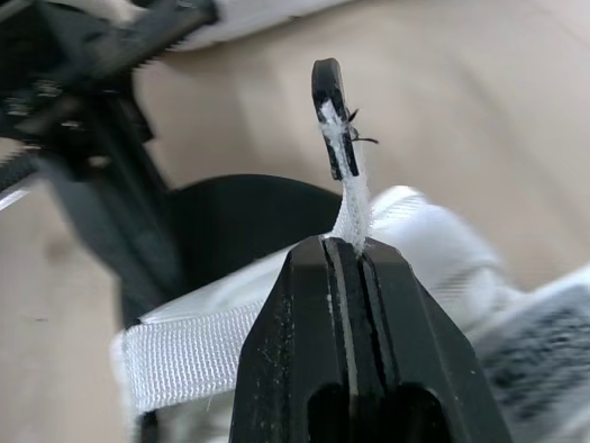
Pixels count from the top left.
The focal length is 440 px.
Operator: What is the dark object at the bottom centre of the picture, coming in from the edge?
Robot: A black gripper
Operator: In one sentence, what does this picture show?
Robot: A black gripper holds a thin piece of white material with a small black tab at its end, above white fabric and straps on a pale surface.
Operator: distance from camera to the white strap at x=353, y=191, in mm? A rough figure will do.
Robot: 80
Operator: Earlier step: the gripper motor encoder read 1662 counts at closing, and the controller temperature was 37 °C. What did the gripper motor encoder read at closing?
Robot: 1662 counts
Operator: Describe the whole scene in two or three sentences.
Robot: A black gripper reaches in from the bottom and pinches a narrow white strip with a small black tab on its end. Behind it are white woven fabric and a blurry label with dark print. A black mechanical device stands at the left, and the pale tan background is out of focus.
Operator: If you measured straight from the surface at x=153, y=397 to the white strap at x=353, y=191 with a ruler, what would you get, in mm? A rough figure will do.
Robot: 65
